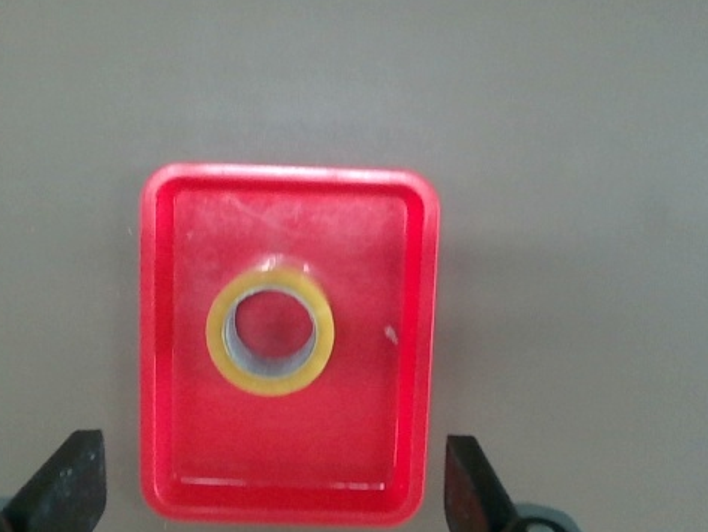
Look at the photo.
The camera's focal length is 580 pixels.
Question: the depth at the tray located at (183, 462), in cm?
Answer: Depth: 56.7 cm.

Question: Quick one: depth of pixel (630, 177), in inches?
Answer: Looks like 21.7 in.

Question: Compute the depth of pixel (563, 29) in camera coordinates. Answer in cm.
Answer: Pixel (563, 29) sits about 52.9 cm away.

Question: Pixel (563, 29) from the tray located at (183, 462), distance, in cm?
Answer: About 54.5 cm, straight-line.

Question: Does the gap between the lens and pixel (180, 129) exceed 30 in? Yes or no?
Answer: no

